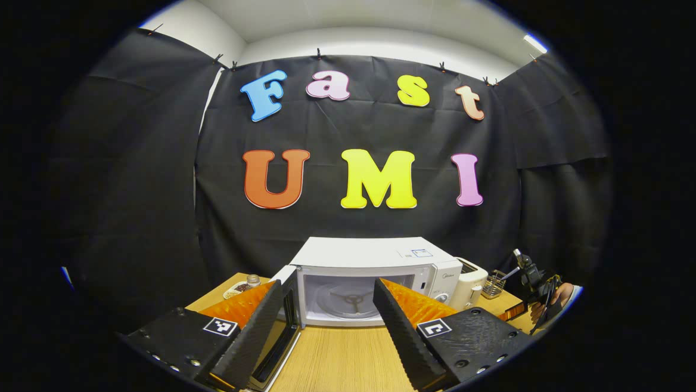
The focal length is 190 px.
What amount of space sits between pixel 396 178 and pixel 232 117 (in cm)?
83.4

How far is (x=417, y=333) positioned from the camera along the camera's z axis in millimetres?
64

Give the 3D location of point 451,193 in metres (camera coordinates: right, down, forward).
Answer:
(0.471, -0.016, 0.777)

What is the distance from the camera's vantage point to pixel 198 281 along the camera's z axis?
607mm

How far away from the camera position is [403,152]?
80.3 cm

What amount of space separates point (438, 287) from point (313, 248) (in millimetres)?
324

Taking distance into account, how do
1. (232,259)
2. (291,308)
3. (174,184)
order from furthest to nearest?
(232,259), (174,184), (291,308)

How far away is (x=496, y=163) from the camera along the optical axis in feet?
2.497

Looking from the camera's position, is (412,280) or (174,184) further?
(174,184)

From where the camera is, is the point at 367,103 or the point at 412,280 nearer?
the point at 412,280

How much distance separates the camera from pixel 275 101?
2.524 ft

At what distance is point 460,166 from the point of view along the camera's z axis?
78.4cm

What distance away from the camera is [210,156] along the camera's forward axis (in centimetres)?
68.3

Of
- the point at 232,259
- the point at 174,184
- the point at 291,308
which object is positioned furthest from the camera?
the point at 232,259

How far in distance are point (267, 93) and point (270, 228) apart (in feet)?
2.439

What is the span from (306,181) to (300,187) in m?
0.035

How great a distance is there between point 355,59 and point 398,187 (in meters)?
0.838

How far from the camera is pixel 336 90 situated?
0.803 metres

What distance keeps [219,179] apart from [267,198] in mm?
248

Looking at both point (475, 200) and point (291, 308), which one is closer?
point (291, 308)

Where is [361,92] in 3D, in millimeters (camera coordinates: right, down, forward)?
(75, -576, 807)

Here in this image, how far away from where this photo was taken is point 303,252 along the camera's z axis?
43.1 centimetres

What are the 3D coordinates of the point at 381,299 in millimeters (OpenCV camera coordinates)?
(27, 90, 125)
